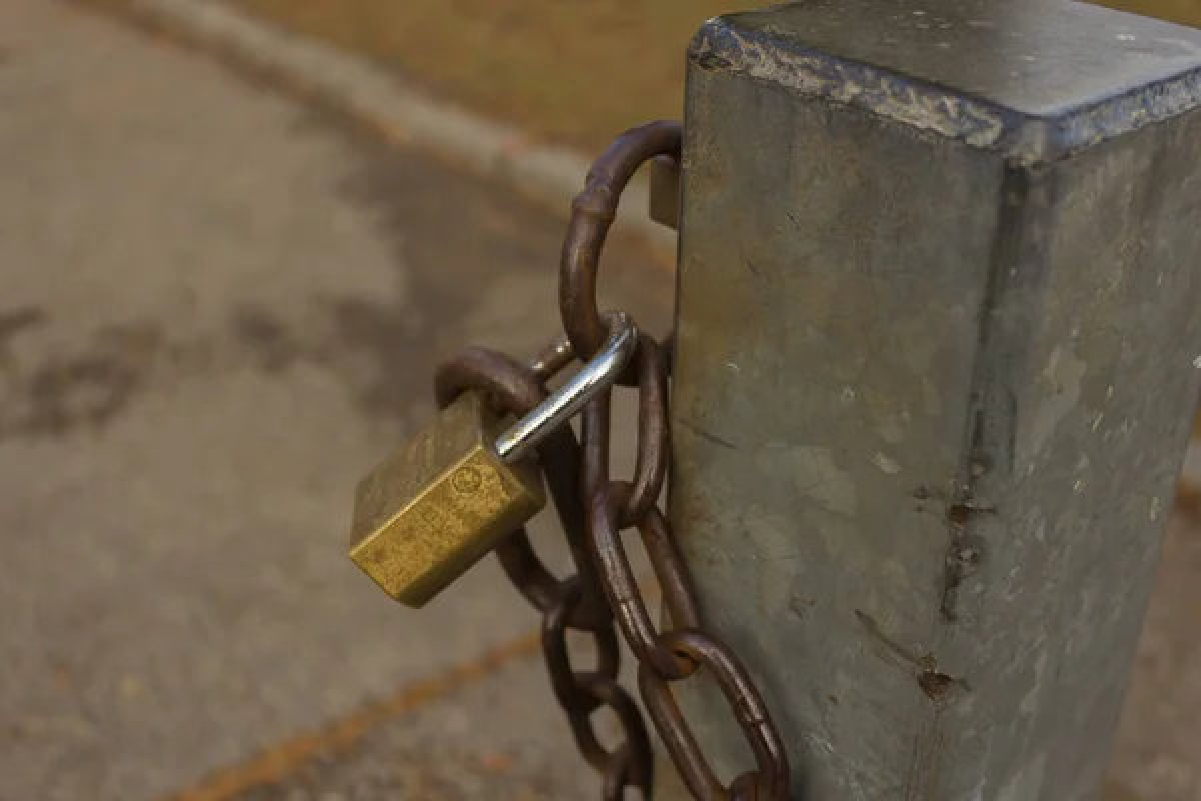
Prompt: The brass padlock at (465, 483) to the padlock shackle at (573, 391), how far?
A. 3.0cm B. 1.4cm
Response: A. 3.0cm

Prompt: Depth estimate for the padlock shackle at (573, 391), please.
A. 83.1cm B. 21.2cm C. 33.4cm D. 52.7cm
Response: C. 33.4cm

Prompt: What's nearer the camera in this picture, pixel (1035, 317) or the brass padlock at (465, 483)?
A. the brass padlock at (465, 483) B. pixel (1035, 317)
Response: B. pixel (1035, 317)

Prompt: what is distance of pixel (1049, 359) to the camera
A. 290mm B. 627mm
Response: A. 290mm

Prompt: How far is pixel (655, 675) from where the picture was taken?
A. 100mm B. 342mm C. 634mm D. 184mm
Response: B. 342mm

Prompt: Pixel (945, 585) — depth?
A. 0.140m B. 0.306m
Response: B. 0.306m

